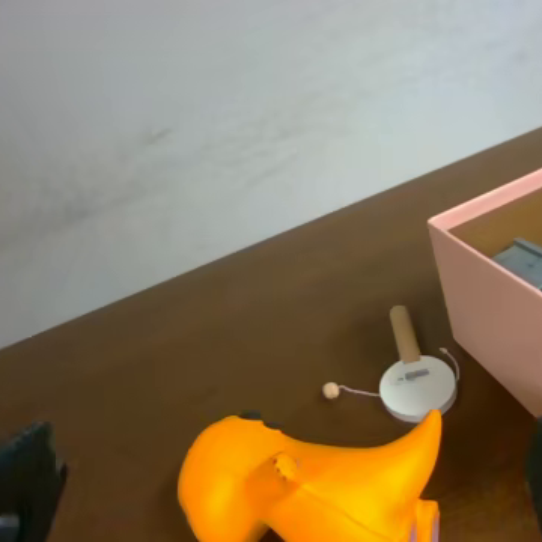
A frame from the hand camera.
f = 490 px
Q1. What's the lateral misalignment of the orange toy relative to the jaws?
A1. I'd say 0.7 centimeters right.

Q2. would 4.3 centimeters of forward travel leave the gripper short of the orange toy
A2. yep

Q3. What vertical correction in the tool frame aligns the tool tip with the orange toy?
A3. 11.2 centimeters down relative to the gripper axis.

